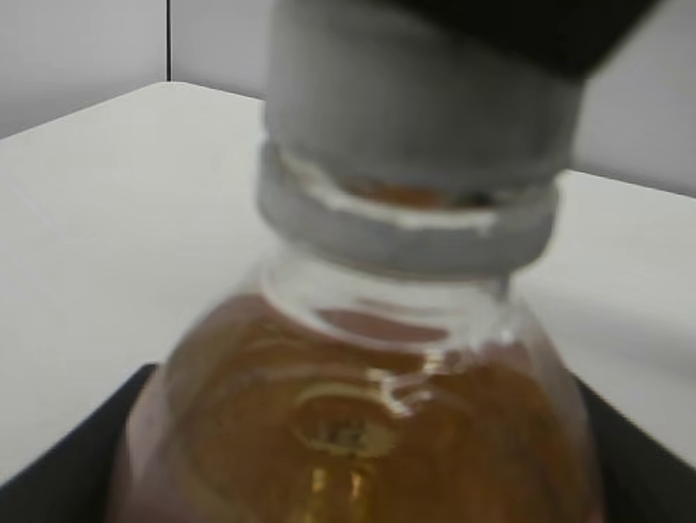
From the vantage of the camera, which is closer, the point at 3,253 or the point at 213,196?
the point at 3,253

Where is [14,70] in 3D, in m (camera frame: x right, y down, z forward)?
(-0.289, -0.165, 0.580)

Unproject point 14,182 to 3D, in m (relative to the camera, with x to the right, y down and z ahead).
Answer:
(-0.229, -0.054, 0.465)

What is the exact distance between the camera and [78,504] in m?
0.08

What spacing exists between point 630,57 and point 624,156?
0.291 feet

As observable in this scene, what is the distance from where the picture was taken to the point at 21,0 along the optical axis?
56.1 cm

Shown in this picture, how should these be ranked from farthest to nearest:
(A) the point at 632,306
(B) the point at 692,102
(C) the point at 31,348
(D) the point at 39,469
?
1. (B) the point at 692,102
2. (A) the point at 632,306
3. (C) the point at 31,348
4. (D) the point at 39,469

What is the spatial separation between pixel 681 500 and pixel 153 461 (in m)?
0.07

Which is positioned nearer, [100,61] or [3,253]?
[3,253]

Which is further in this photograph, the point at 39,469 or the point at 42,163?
the point at 42,163

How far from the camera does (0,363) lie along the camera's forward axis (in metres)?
0.31

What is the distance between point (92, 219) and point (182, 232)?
0.06m

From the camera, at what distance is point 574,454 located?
0.10 metres

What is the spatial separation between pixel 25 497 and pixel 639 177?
24.80 inches

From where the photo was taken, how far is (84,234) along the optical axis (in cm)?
41.8

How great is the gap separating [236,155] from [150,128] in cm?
8.9

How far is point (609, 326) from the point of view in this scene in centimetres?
39.9

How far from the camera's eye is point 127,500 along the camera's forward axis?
0.314ft

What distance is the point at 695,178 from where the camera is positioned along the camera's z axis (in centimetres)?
60.9

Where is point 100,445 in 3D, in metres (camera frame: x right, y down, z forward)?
(-0.032, 0.024, 0.091)

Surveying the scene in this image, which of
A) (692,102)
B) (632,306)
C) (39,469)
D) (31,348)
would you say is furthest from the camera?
(692,102)

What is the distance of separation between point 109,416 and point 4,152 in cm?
47.5

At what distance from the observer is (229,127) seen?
614 mm
